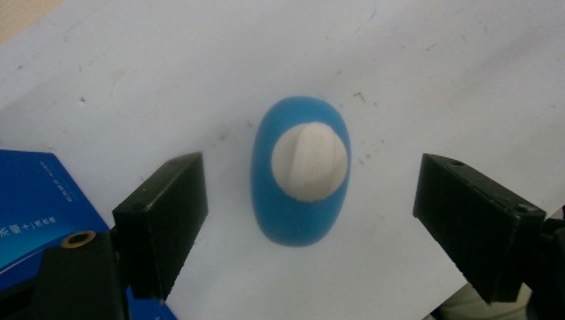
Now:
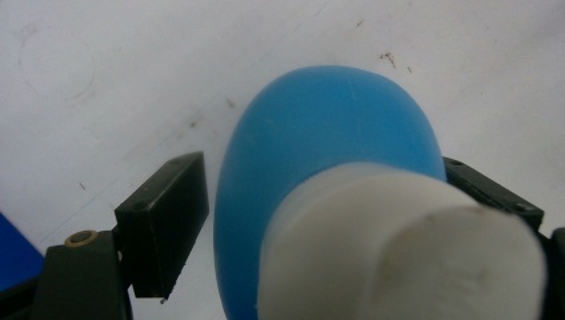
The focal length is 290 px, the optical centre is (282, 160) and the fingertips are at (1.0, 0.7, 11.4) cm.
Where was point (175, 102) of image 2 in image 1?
[211, 121]
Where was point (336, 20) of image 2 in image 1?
[323, 70]
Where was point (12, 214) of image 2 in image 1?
[91, 196]
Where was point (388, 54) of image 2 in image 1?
[359, 93]
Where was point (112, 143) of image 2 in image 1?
[166, 148]
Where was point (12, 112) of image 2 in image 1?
[101, 126]
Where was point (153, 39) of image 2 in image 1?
[199, 79]
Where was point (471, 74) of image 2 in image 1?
[419, 108]
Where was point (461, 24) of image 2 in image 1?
[411, 74]
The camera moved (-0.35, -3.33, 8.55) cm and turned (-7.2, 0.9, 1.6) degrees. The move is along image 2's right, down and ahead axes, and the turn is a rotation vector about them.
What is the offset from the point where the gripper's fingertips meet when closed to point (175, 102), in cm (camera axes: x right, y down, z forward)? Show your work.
In image 1: (211, 121)
Lens distortion: small
With the camera's turn undone = (211, 121) rotated by (7.2, -0.9, -1.6) degrees = (203, 85)
Shift in x = 203 - 175 = 28 px
Pixels from centre = 203 - 282 = -79 px
Depth = (focal length * move right - pixels from centre * move ahead) / shift = (290 * (-0.35) - (-79) * 8.55) / 28 = (-101.5 - (-675.45)) / 28 = 573.95 / 28 = 20.5 cm
Right of the camera = (x - centre x) * depth / focal length = (175 - 282) * 20.5 / 290 = -7.6 cm
Down from the camera = (y - centre y) * depth / focal length = (102 - 160) * 20.5 / 290 = -4.1 cm
From the fingertips = (right, down, depth) - fingertips = (-7.6, -4.1, 20.5) - (1.0, 0.7, 11.4) = (-8.6, -4.8, 9.1) cm
Would closing now pinch that exact spot? no
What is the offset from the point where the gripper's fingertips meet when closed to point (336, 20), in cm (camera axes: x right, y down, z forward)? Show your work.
In image 1: (323, 70)
Lens distortion: small
With the camera's turn undone = (323, 70) rotated by (7.2, -0.9, -1.6) degrees = (317, 27)
Shift in x = 317 - 336 = -19 px
Pixels from centre = 317 - 282 = 35 px
Depth = (focal length * move right - pixels from centre * move ahead) / shift = (290 * (-0.35) - 35 * 8.55) / (-19) = (-101.5 - 299.25) / (-19) = -400.75 / (-19) = 21.1 cm
Right of the camera = (x - centre x) * depth / focal length = (336 - 282) * 21.1 / 290 = 3.9 cm
Down from the camera = (y - centre y) * depth / focal length = (20 - 160) * 21.1 / 290 = -10.2 cm
From the fingertips = (right, down, depth) - fingertips = (3.9, -10.2, 21.1) - (1.0, 0.7, 11.4) = (2.9, -10.9, 9.7) cm
Would closing now pinch that exact spot? no
